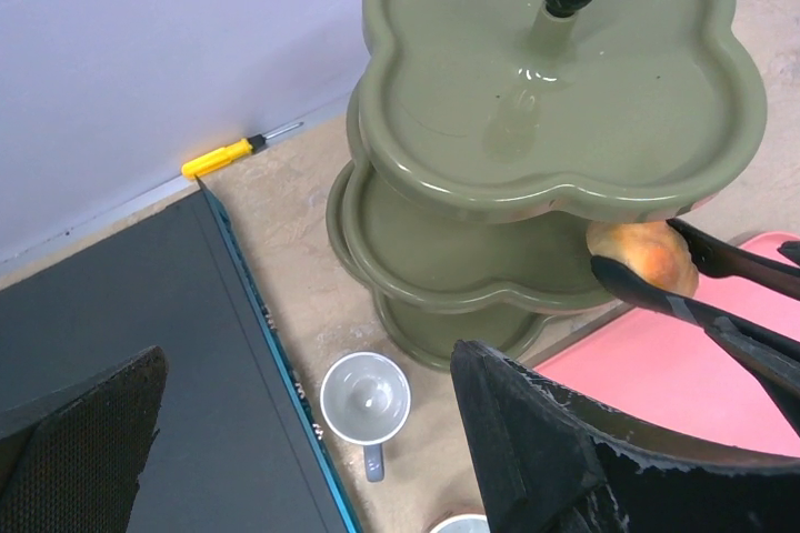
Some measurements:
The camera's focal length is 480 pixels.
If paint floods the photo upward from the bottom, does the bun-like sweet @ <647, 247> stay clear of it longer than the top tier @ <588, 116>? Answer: no
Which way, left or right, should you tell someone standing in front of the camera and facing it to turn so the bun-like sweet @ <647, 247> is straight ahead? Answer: left
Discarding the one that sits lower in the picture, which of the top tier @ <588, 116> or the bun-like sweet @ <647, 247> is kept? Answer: the top tier
